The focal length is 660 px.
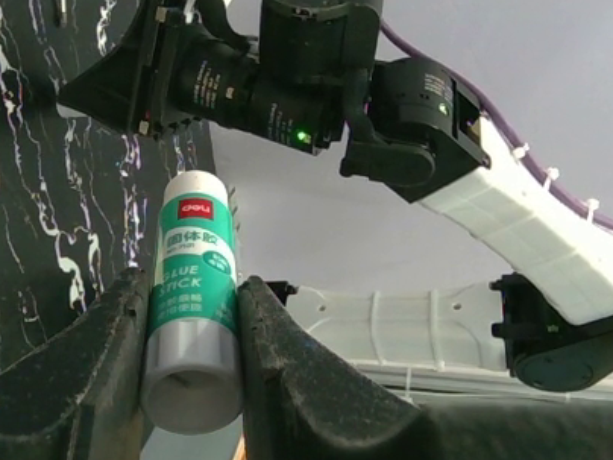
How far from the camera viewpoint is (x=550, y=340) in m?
0.549

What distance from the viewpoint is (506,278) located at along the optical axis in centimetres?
59.3

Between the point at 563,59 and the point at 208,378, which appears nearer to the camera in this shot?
the point at 208,378

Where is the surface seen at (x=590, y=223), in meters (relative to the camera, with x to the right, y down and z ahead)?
(0.202, -0.005, 0.508)

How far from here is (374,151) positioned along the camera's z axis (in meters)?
0.414

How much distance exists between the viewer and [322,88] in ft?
1.348

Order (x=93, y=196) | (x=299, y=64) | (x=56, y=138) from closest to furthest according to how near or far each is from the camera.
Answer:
(x=299, y=64) → (x=56, y=138) → (x=93, y=196)

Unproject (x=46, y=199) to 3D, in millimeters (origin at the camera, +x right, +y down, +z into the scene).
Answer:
(-198, -23, 477)

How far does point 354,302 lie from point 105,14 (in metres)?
0.350

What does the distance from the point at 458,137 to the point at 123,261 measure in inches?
13.36

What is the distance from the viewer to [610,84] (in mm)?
770

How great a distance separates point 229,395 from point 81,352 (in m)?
0.037

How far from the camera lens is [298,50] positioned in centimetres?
37.8

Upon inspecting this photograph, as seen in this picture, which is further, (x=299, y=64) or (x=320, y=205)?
(x=320, y=205)

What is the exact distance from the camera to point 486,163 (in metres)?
0.435

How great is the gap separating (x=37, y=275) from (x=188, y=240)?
0.365m

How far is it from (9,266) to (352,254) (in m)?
0.584

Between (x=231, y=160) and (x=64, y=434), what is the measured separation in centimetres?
85.2

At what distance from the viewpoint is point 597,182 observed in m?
0.830

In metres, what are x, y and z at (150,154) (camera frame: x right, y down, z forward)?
(-0.162, -0.079, 0.666)

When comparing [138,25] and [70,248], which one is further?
[70,248]

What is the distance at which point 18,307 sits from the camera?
0.444 m

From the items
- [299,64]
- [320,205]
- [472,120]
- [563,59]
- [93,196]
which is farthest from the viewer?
[320,205]
